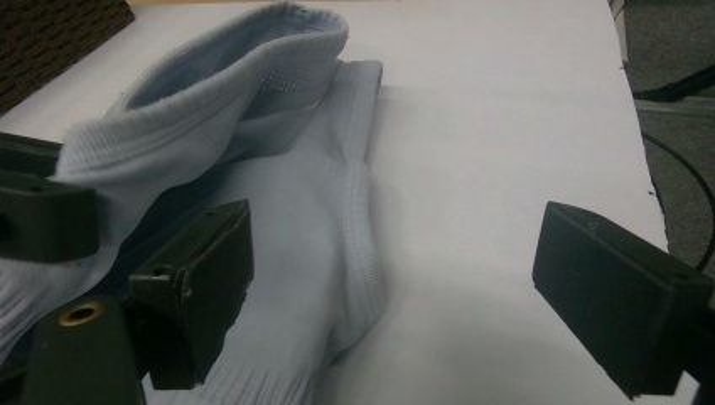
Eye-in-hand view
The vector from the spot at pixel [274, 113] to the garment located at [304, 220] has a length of 8 centimeters.
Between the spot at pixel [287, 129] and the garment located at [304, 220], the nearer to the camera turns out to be the garment located at [304, 220].
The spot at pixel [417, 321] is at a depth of 18 centimeters.
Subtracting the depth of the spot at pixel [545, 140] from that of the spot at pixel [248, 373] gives -9 centimeters.
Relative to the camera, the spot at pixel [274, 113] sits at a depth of 23 centimeters.
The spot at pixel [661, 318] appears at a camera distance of 6 centimeters.
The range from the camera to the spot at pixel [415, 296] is 19 centimeters.
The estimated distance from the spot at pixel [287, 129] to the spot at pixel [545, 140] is 17 centimeters.
